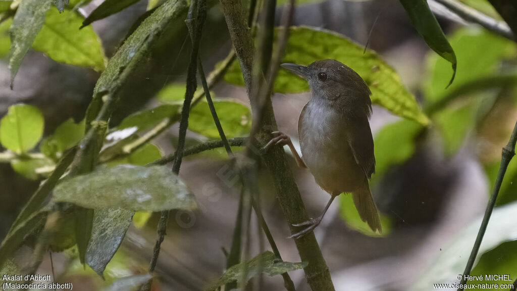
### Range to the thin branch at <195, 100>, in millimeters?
Its depth is about 383 millimeters.

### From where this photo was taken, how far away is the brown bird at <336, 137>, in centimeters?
It's about 43.5 centimeters away.

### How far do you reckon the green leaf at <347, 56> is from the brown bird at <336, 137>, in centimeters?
Around 6.5 centimeters.

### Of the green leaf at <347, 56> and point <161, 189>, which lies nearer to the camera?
The closer one is point <161, 189>.

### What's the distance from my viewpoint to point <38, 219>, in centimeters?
29.4 centimeters or so.

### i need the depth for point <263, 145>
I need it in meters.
Its depth is about 0.333 meters.

